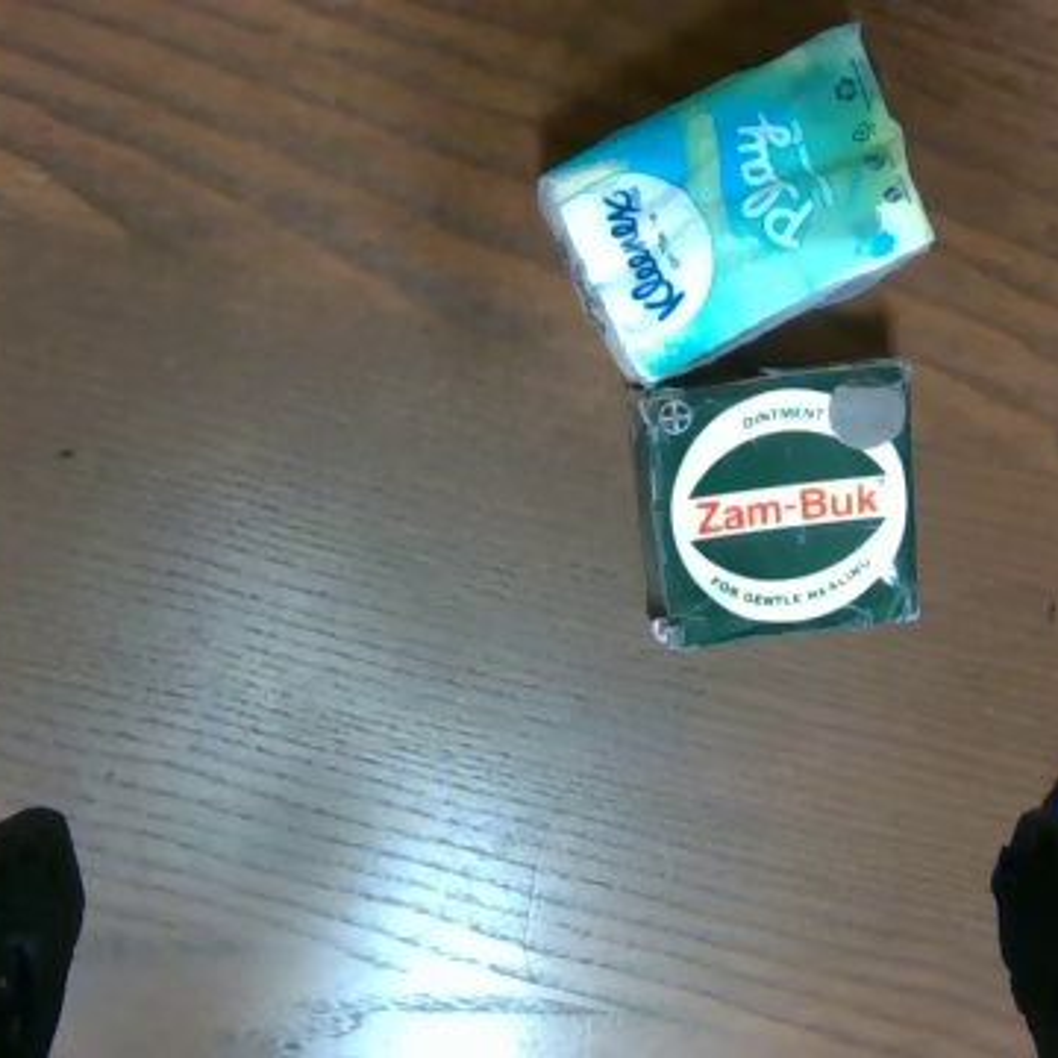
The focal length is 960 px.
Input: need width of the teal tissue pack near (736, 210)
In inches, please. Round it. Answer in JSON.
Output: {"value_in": 2}
